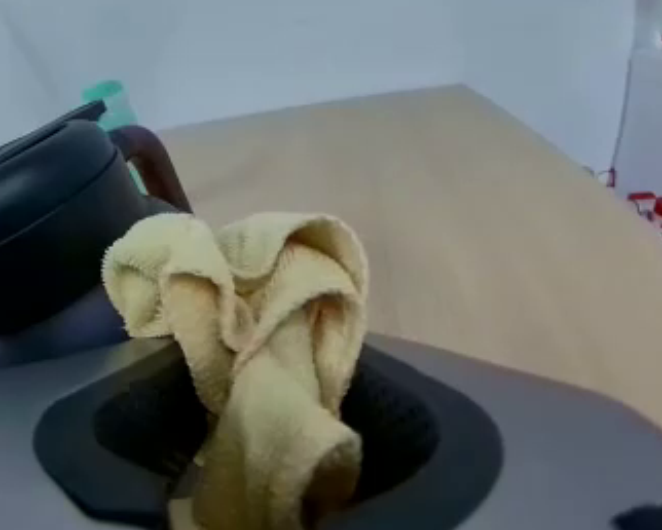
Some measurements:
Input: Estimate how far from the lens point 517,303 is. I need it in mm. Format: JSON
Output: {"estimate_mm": 281}
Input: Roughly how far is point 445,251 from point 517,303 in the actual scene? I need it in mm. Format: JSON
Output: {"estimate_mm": 90}
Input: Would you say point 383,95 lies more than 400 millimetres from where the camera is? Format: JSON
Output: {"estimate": true}
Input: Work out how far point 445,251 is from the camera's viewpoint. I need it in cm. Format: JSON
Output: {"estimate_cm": 34.0}
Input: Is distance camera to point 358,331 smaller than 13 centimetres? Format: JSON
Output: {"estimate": true}
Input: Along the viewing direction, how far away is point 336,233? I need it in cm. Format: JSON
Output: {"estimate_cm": 9.7}
